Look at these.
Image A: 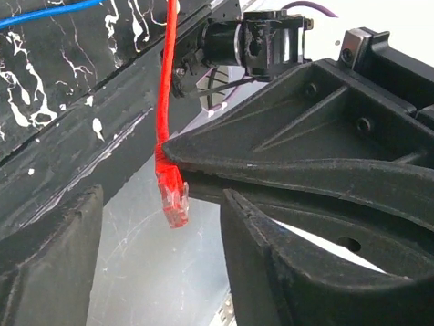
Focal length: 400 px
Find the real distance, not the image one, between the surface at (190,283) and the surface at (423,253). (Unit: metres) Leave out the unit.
0.537

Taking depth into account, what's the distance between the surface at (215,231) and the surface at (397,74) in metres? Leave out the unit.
0.551

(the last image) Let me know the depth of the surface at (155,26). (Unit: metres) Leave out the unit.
0.468

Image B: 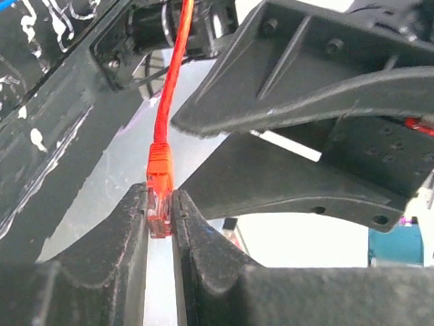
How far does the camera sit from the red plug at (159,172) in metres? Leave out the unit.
0.147

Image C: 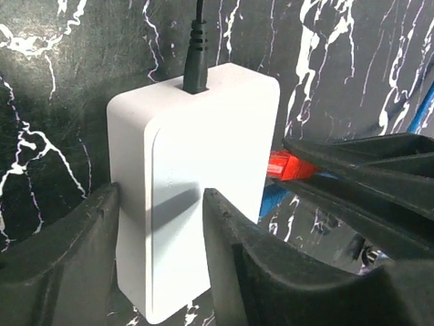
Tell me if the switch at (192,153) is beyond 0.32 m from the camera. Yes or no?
no

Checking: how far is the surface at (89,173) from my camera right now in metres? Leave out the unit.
0.137

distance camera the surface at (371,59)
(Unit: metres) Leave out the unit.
0.274

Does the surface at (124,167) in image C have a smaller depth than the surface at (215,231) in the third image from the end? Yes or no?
yes

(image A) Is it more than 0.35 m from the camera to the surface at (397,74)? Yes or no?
no

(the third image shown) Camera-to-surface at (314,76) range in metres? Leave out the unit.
0.227

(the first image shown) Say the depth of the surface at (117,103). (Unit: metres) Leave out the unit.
0.438

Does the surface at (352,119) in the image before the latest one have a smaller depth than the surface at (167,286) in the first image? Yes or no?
yes

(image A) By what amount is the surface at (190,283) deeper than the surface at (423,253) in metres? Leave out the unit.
0.498

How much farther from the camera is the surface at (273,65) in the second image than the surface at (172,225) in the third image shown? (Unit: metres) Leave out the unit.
0.026

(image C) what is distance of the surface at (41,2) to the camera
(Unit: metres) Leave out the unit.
0.099

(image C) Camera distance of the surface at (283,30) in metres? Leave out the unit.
0.187

